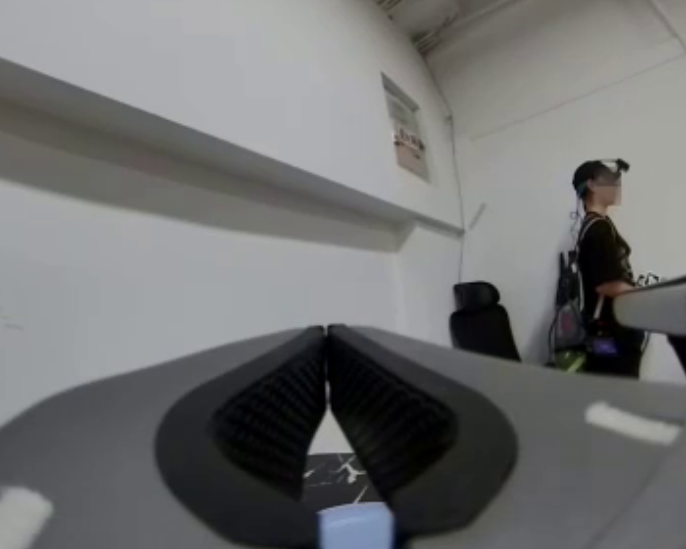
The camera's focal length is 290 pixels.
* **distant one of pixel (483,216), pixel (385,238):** pixel (483,216)
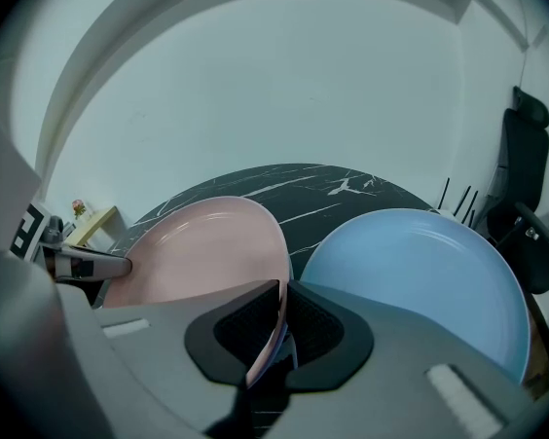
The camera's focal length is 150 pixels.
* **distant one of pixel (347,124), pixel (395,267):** pixel (347,124)
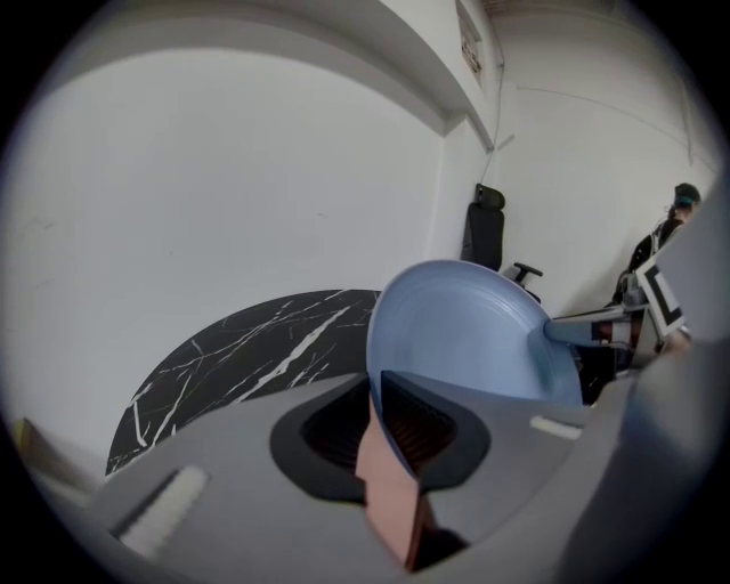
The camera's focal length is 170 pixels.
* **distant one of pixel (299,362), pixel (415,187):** pixel (415,187)
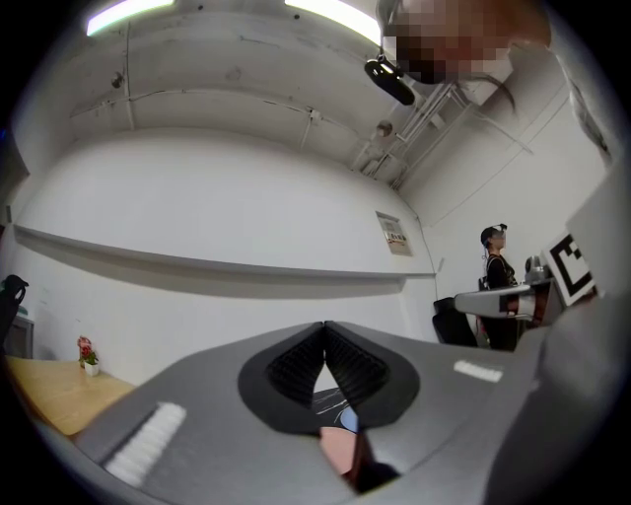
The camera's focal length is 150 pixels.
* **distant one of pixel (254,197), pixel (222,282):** pixel (254,197)
